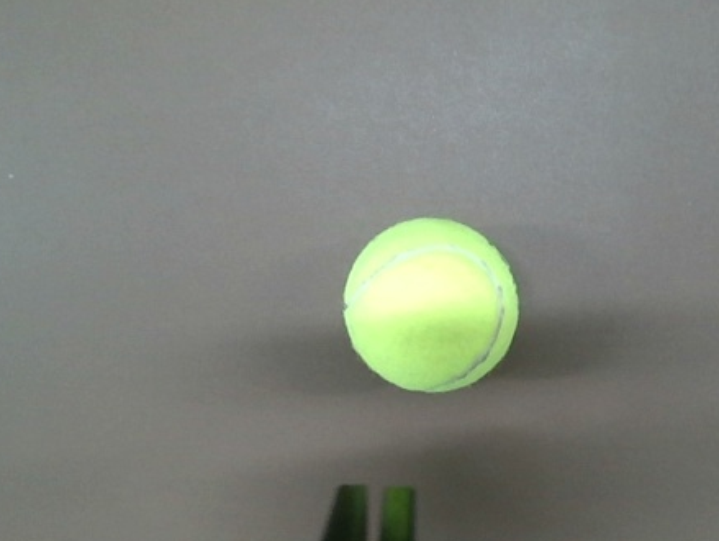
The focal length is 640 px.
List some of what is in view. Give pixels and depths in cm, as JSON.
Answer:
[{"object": "ball", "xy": [428, 304], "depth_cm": 22.0}]

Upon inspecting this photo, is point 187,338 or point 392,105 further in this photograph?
point 187,338

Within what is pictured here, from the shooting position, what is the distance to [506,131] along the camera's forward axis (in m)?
0.262

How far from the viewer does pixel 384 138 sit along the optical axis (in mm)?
271

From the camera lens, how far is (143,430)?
300 millimetres

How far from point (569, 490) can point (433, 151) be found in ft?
0.518

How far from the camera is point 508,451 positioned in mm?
271

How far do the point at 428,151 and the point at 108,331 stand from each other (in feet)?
0.546

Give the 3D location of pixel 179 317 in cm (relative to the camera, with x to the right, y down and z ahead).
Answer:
(-8.1, 2.1, 29.3)

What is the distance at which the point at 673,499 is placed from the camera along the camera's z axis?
26.0 cm

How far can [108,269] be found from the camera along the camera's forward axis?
297 mm

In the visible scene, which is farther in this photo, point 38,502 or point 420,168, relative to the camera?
point 38,502

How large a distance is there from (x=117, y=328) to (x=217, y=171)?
86mm

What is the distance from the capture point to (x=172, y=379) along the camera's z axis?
29.6 cm

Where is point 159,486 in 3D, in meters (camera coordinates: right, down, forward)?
(-0.092, 0.100, 0.300)

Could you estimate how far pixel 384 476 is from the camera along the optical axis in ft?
0.924

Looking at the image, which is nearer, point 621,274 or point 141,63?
point 621,274

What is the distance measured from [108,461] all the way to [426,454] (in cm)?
14.9
